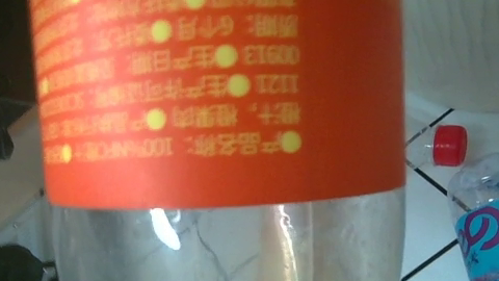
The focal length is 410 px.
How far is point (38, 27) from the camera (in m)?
0.060
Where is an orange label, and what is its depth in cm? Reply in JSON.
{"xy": [218, 72], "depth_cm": 5.0}
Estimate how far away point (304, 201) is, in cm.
5.3
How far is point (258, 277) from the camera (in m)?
0.057
